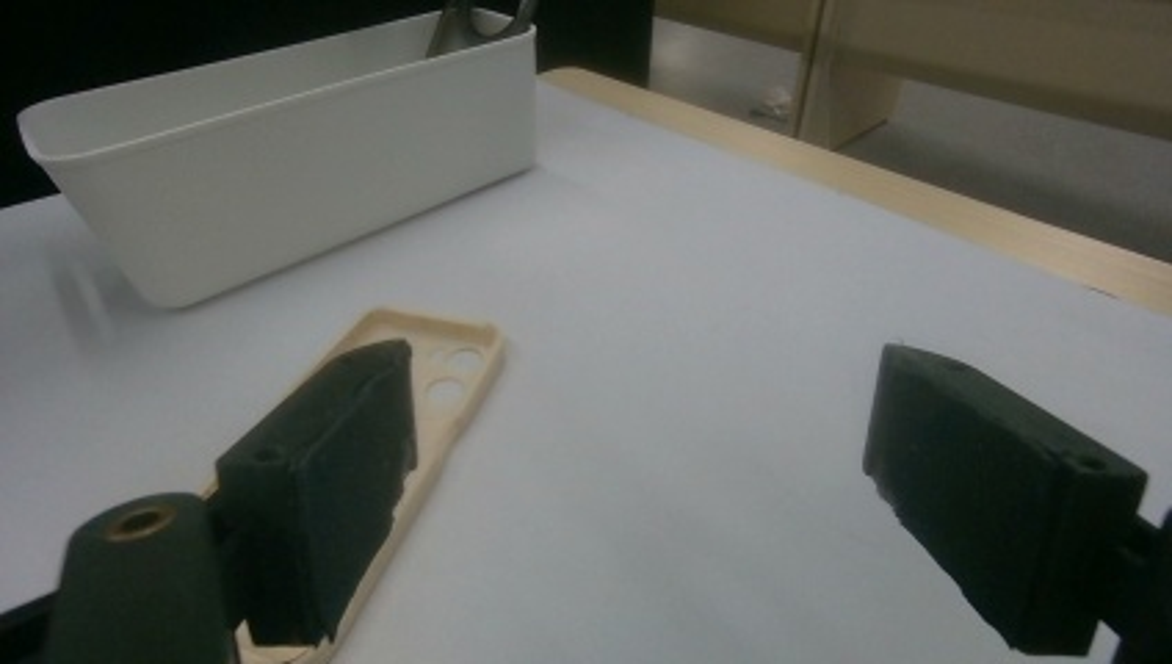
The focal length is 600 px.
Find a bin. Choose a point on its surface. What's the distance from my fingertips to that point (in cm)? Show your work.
Where the fingertips would meet: pixel (632, 366), depth ≈ 11.2 cm
Bin: pixel (297, 167), depth ≈ 32.4 cm
Ahead = object depth - fingertip depth = 32.4 - 11.2 = 21.2 cm
Right of the fingertips ≈ -16.5 cm
Down from the fingertips ≈ -9.5 cm
Total distance = √(ahead² + right² + down²) = √(21.2² + (-16.5)² + (-9.5)²) = 28.5 cm
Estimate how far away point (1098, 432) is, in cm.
24.6
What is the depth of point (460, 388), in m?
0.279
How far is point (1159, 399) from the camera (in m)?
0.258
